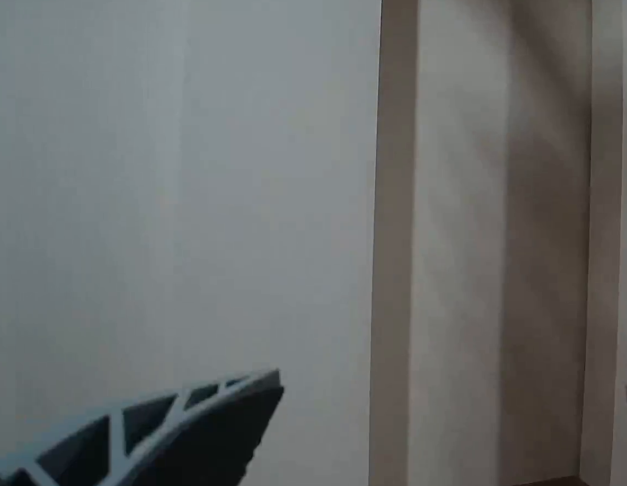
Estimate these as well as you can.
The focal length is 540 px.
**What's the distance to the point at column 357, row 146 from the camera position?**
142.9 centimetres

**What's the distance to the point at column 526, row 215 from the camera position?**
167.9 centimetres

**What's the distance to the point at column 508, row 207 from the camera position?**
167.3 centimetres

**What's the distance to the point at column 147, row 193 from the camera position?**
157.2 centimetres

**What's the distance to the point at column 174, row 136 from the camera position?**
157.2 centimetres

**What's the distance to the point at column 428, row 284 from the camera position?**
165.4 centimetres

